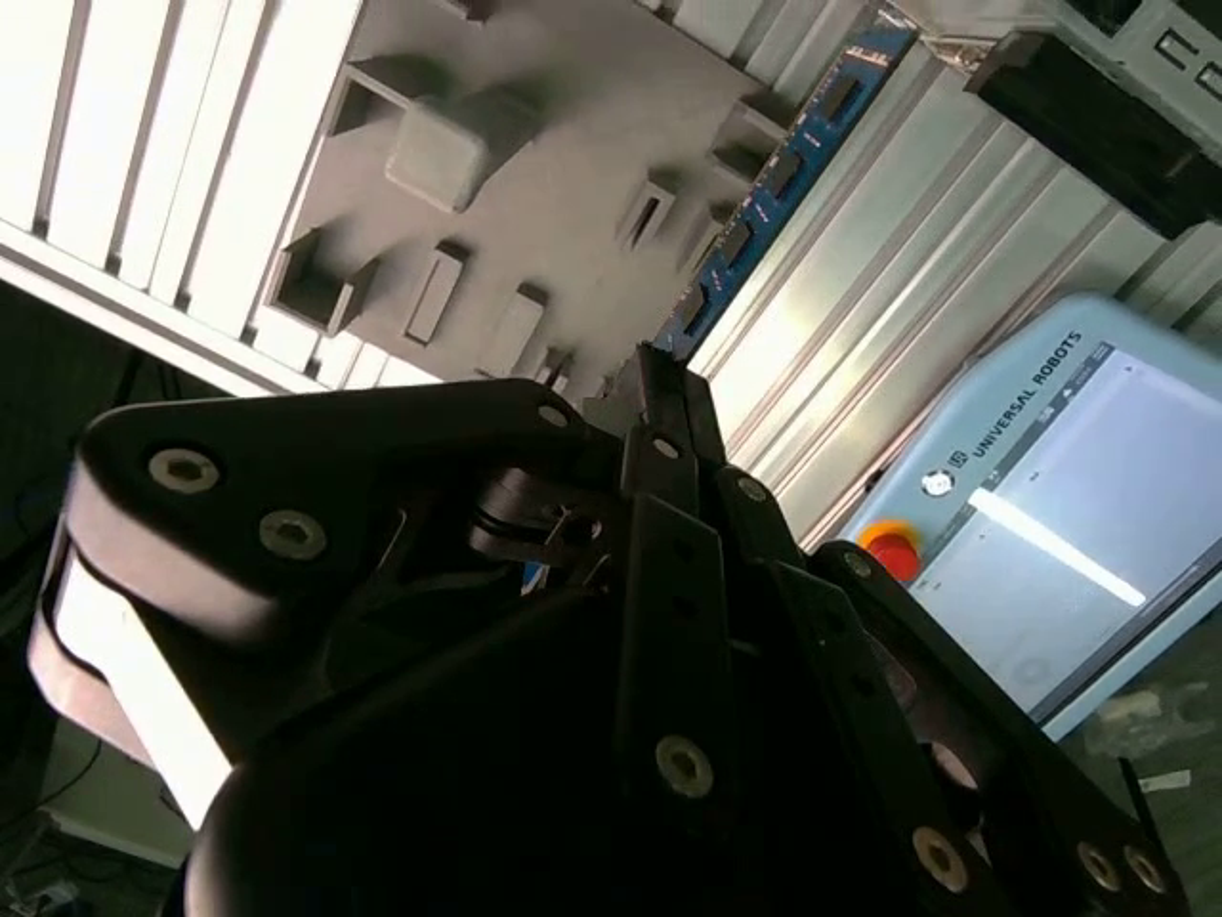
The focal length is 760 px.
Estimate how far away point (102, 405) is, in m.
1.39
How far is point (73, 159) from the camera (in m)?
0.39
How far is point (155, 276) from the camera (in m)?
0.42
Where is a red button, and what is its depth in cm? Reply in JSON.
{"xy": [888, 543], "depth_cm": 42.4}
